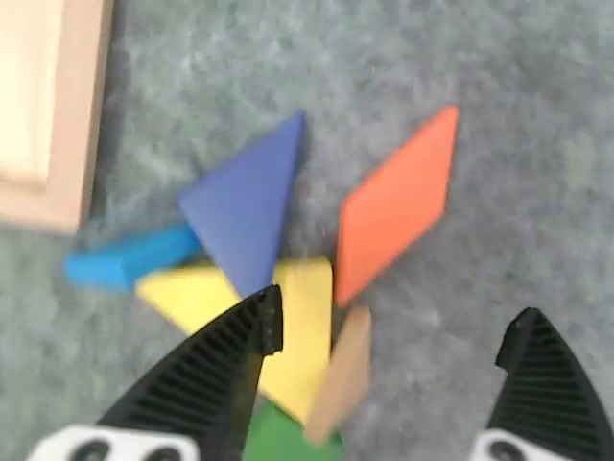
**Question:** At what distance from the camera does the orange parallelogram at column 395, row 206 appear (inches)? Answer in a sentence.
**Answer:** The orange parallelogram at column 395, row 206 is at a depth of 6.0 inches.

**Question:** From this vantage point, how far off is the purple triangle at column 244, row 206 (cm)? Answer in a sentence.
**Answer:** The range from the camera to the purple triangle at column 244, row 206 is 13.9 centimeters.

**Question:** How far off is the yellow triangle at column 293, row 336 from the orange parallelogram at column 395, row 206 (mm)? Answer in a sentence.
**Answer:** The direct distance between the orange parallelogram at column 395, row 206 and the yellow triangle at column 293, row 336 works out to 59 millimeters.

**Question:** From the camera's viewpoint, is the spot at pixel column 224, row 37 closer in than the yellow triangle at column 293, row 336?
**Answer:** Yes

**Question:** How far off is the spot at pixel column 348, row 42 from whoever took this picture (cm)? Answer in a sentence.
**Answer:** The spot at pixel column 348, row 42 sits 13.8 centimeters from the camera.

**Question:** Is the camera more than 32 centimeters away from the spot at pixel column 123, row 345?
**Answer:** No

